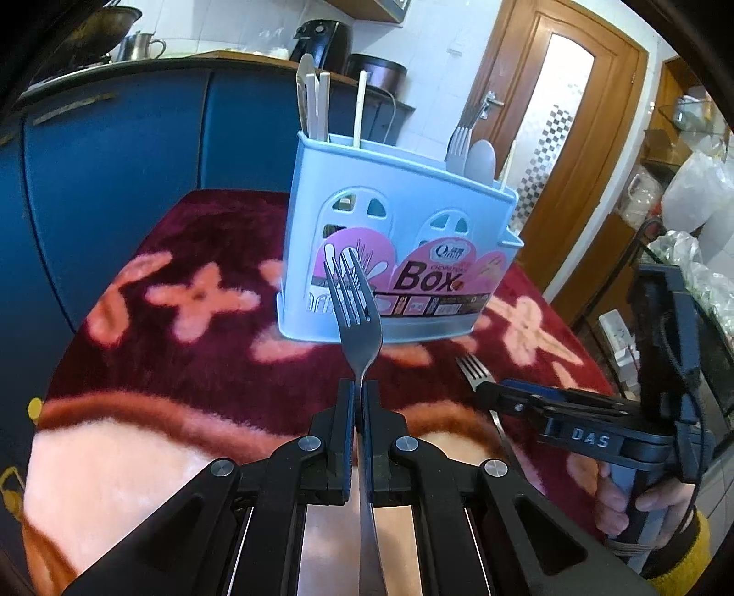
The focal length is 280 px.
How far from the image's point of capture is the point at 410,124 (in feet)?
4.295

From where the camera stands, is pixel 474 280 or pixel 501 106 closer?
pixel 474 280

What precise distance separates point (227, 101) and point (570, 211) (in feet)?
5.270

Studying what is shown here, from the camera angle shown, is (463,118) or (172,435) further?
(463,118)

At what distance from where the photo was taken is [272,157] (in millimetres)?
675

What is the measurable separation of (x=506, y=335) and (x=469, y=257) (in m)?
0.141

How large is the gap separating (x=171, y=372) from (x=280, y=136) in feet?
2.389

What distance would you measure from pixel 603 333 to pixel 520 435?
43.2 centimetres

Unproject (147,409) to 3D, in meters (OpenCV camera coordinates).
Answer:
(-0.125, 0.056, 0.123)

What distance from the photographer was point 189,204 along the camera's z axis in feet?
1.082

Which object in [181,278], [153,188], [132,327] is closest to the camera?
[132,327]

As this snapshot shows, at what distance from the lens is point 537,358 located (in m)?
0.262

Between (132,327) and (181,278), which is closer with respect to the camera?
(132,327)

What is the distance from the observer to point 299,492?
0.201 ft

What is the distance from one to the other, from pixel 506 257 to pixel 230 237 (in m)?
0.281

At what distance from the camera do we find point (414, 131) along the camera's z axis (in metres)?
1.323

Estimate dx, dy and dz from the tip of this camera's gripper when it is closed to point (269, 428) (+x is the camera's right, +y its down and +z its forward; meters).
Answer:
(-0.051, 0.030, 0.014)

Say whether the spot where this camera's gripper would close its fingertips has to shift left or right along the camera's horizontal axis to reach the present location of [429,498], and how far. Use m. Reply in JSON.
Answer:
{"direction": "right", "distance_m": 0.017}

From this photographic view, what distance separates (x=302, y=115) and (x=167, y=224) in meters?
0.246

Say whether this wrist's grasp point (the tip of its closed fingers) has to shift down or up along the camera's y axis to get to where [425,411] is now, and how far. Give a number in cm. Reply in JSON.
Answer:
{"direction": "down", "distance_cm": 3.1}

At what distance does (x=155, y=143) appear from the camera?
0.346 metres

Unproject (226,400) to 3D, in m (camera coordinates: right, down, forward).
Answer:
(-0.080, 0.051, 0.150)

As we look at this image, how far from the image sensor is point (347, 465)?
0.073 metres

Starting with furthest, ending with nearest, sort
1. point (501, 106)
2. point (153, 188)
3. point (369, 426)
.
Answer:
point (501, 106)
point (153, 188)
point (369, 426)

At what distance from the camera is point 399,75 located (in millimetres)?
1013

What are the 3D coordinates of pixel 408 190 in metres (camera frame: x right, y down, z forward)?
(0.026, -0.069, 0.146)

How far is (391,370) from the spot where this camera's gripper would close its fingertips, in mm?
76
